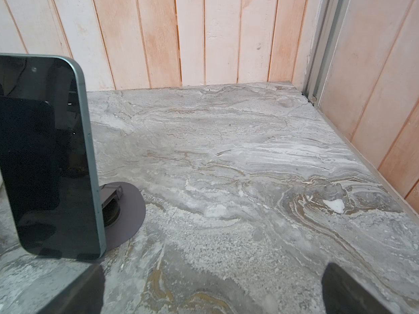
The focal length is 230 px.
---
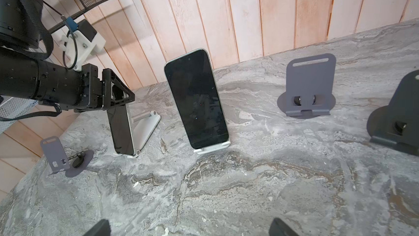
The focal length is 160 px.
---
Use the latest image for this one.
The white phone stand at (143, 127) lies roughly 36.6cm from the fingertips.
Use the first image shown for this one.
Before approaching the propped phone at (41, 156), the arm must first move 12.1cm to the left and 0.9cm up.
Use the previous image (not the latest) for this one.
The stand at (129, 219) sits 16.6cm from the gripper's fingertips.
